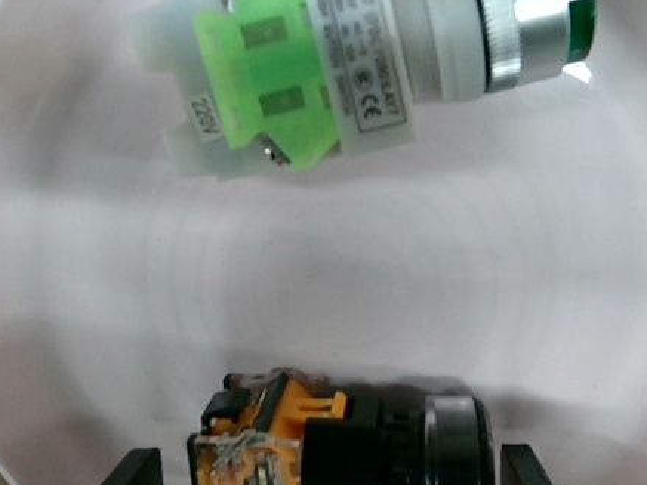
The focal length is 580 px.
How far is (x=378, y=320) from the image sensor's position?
0.468ft

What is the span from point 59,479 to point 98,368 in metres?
0.029

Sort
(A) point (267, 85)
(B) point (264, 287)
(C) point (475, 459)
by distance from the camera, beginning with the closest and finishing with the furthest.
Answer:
(A) point (267, 85) < (C) point (475, 459) < (B) point (264, 287)

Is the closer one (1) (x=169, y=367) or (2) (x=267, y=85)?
(2) (x=267, y=85)

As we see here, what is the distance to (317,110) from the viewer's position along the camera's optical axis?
100 millimetres

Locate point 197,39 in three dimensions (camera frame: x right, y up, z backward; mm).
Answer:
(-22, 35, -101)

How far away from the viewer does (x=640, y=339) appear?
0.134 m

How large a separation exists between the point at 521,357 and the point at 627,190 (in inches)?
1.88

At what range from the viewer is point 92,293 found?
14.6 centimetres

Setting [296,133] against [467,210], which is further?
[467,210]

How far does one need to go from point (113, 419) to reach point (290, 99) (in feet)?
0.340

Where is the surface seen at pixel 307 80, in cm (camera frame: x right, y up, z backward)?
(-0.3, 2.8, -9.9)

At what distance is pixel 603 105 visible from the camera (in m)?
0.120

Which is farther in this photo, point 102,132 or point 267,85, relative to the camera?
point 102,132

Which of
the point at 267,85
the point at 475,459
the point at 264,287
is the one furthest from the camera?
the point at 264,287

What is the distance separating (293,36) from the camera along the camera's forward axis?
97mm

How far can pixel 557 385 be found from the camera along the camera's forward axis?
0.464ft

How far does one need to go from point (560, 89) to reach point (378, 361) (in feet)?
0.256

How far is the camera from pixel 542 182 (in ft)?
0.419

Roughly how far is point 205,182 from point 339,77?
0.051 m

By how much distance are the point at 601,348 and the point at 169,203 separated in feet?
0.365

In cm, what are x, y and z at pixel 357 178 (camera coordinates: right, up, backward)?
(0.8, 1.5, -13.3)

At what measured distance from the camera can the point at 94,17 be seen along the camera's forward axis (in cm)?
12.1
